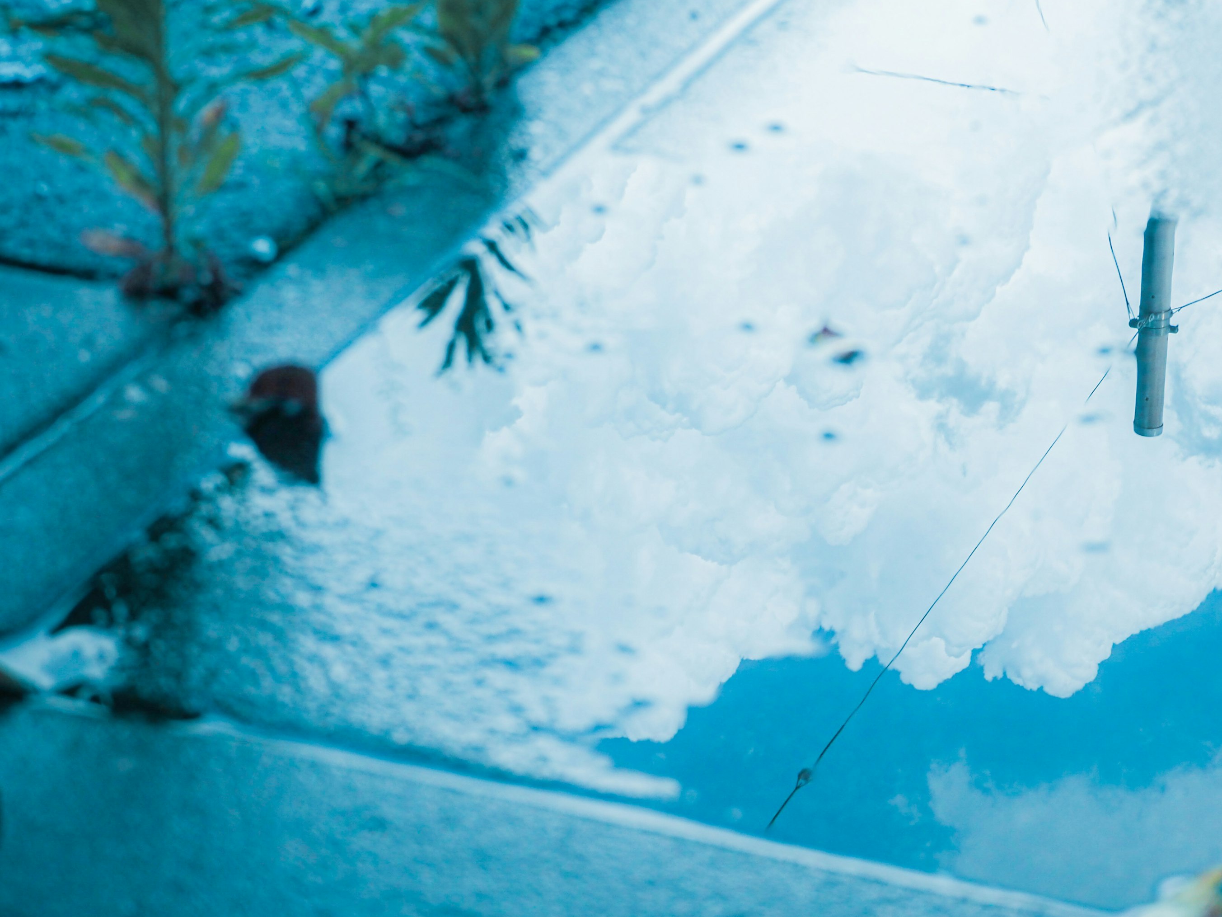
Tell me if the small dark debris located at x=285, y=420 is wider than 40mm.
nope

